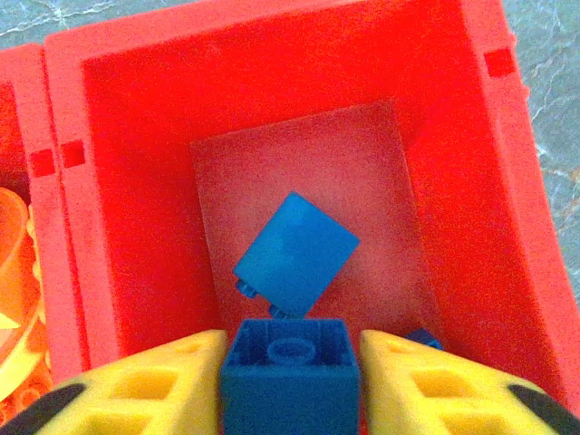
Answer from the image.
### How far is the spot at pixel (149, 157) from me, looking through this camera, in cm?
12.4cm

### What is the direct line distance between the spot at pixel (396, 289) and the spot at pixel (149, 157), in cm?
11.6cm

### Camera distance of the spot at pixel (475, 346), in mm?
126mm

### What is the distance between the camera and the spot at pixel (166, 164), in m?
0.139m

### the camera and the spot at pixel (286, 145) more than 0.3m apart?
no

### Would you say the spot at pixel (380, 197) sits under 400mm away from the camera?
yes

